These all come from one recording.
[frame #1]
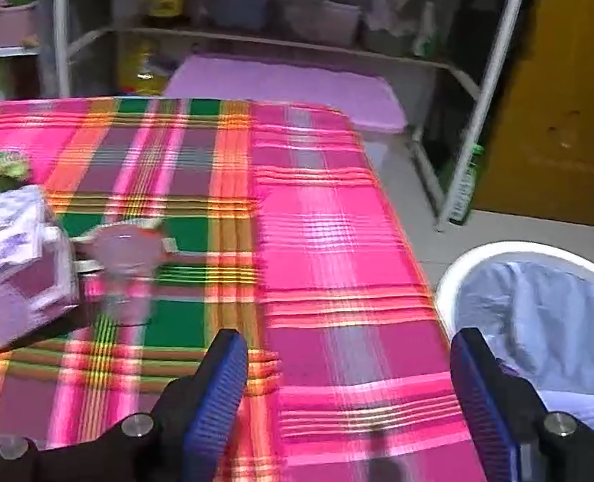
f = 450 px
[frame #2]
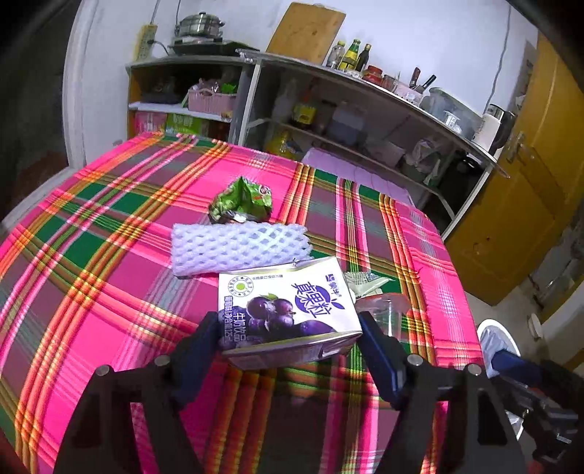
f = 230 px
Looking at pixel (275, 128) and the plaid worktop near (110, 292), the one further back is pixel (275, 128).
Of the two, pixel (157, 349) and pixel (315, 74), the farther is pixel (315, 74).
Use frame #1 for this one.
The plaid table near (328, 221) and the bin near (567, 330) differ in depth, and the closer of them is the plaid table.
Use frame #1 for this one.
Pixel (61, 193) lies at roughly 30.7 centimeters from the camera.
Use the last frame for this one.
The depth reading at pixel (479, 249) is 92.6 centimeters.
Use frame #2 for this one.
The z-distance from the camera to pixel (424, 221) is 35.0 centimeters.
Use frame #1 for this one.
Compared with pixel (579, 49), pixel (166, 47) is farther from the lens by 25.1 centimeters.
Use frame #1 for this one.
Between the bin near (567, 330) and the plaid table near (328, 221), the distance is 26.6 centimeters.
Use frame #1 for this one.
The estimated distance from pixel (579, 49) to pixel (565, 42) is 5.6 centimeters.
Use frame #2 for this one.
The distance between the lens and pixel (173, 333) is 12.6 centimeters.
